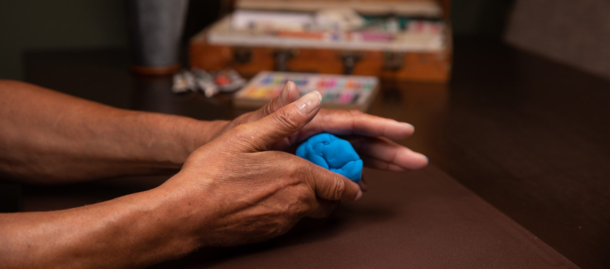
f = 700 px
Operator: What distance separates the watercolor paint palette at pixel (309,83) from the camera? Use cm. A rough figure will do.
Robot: 91 centimetres
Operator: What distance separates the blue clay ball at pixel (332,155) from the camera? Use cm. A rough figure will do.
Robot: 57 centimetres
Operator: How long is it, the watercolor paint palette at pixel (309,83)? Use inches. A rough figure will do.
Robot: 7 inches
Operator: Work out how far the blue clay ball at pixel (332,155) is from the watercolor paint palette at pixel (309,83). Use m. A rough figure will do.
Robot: 0.35 metres
